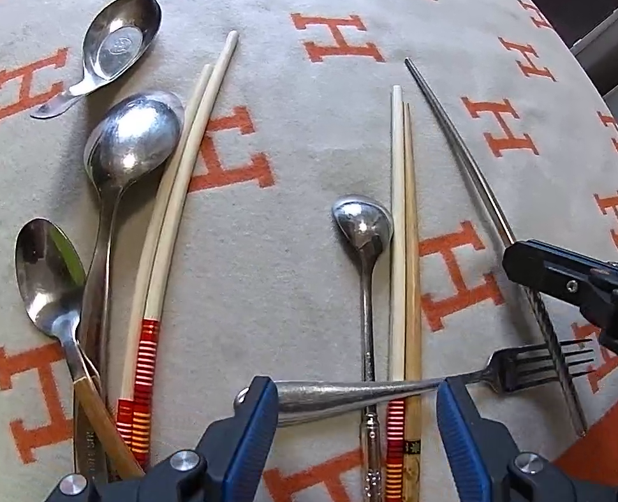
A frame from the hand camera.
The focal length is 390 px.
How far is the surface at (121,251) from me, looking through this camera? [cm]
13.7 centimeters
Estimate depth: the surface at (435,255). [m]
0.169 meters
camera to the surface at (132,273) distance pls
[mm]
135 millimeters
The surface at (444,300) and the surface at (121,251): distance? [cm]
13.4 centimeters
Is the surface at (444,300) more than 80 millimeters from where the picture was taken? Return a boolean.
True
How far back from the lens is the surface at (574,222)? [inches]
8.1 inches
